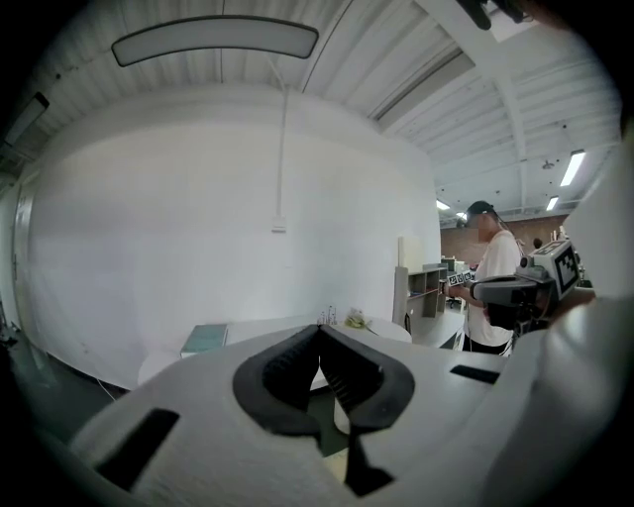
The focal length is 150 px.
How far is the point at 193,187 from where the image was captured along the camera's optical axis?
67.8cm

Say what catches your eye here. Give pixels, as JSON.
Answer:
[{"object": "table", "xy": [266, 330]}]

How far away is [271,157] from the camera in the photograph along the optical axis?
852mm

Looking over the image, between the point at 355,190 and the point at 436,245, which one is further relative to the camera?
the point at 436,245

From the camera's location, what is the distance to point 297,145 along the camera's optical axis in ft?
3.01

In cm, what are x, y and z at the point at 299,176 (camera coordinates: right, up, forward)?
(-12.1, 51.4, 92.4)

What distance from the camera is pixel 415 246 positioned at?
1.42 m

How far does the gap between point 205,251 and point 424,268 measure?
78.83 inches

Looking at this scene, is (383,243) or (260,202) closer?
(260,202)

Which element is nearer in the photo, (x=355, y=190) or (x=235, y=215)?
(x=235, y=215)

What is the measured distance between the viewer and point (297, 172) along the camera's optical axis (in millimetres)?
918

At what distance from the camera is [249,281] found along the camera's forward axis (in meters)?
0.80

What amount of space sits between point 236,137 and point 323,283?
3.740 ft

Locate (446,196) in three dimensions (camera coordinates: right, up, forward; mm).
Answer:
(3393, 1524, 3094)

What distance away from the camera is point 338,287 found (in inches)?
40.17

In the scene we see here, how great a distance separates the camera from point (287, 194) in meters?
0.89

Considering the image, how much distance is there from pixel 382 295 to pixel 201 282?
1.32 metres

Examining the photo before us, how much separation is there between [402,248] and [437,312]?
44.90 inches
